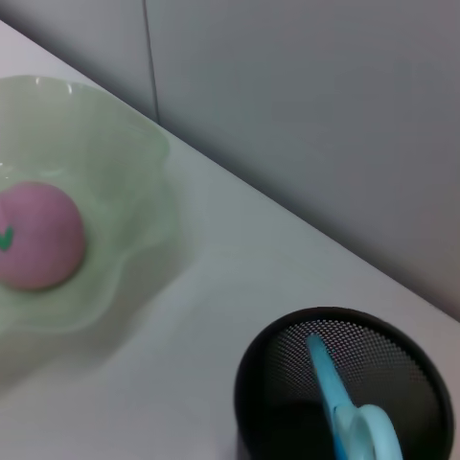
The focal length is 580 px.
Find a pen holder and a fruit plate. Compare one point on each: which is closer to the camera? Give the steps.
Pen holder: pixel (416, 368), depth: about 24.0 cm
Fruit plate: pixel (128, 158), depth: about 39.6 cm
Compare the depths: 24.0 < 39.6
Answer: pen holder
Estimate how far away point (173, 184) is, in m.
0.427
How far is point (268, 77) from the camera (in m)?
0.359
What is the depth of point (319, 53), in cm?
31.9
